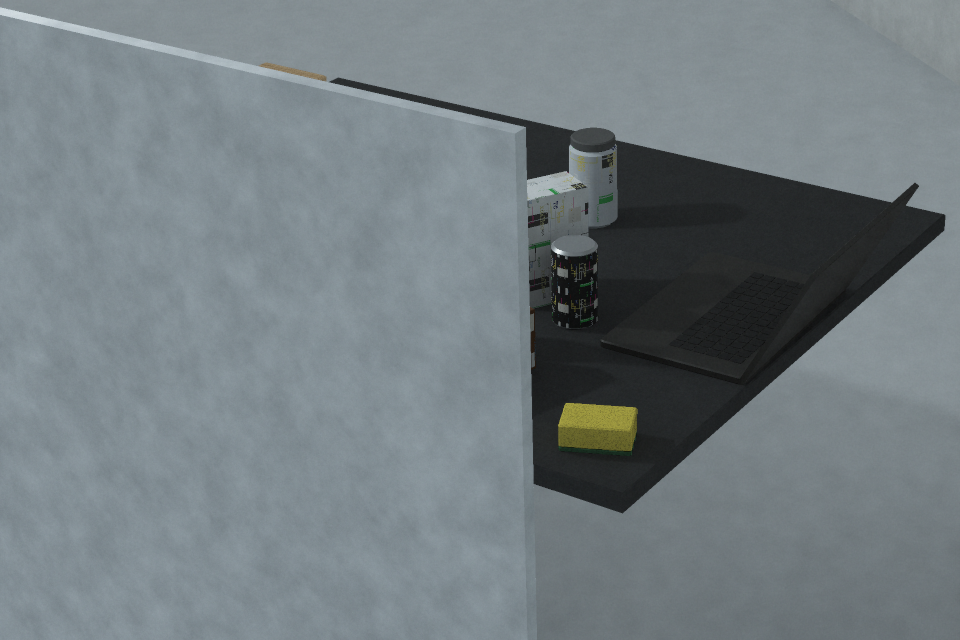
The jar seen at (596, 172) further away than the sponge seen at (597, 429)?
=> yes
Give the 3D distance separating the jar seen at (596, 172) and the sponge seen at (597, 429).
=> 0.68 meters
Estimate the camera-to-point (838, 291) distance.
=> 3.01 meters
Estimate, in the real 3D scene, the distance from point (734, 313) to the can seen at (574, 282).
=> 0.24 meters
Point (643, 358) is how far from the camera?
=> 2.91 meters
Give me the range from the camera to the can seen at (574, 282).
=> 2.96 meters
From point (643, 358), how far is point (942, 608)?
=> 1.31 meters
